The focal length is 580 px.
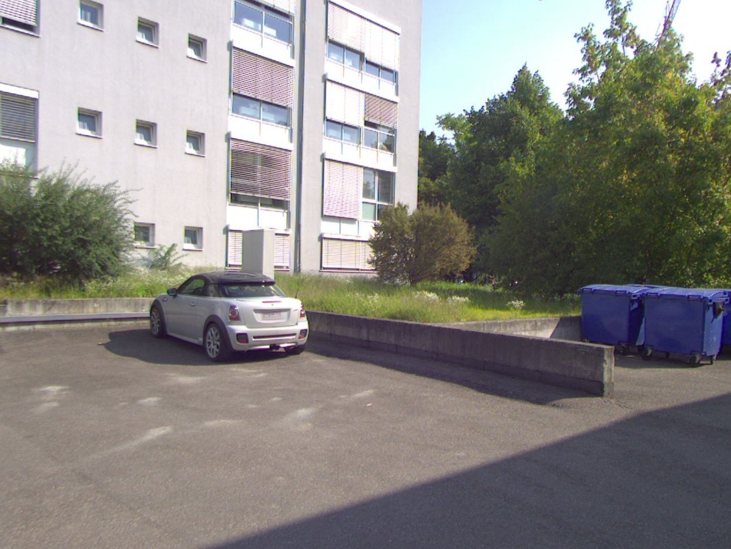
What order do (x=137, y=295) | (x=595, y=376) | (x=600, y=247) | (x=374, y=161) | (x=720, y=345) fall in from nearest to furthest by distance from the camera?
(x=595, y=376) < (x=720, y=345) < (x=137, y=295) < (x=600, y=247) < (x=374, y=161)

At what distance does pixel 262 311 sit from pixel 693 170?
40.8 ft

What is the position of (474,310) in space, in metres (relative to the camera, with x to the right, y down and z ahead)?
(2.13, 0.68, 11.34)

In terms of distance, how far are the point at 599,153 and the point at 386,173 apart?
12645 mm

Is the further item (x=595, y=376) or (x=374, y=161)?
(x=374, y=161)

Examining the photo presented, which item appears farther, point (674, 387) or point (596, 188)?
point (596, 188)

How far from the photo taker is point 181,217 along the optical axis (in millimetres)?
19147

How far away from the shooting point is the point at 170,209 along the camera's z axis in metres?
18.9

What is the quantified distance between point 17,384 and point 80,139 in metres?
11.6

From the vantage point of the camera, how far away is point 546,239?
55.3ft

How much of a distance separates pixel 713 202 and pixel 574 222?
3344 mm

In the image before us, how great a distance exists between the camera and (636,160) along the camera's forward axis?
586 inches

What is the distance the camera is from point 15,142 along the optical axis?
1586 centimetres

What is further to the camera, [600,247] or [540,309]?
[600,247]

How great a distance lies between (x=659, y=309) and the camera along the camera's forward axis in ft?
35.4

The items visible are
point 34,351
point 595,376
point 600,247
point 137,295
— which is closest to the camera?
point 595,376

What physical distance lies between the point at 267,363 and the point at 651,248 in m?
13.9

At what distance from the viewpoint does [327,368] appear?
343 inches

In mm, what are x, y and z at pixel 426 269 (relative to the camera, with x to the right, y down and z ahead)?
(2168, -150, 20559)

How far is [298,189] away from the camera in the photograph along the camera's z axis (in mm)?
22550

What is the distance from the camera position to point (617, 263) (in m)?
16.0

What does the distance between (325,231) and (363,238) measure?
2.16 meters

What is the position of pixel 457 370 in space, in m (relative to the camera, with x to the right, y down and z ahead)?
(1.28, 1.28, 8.09)
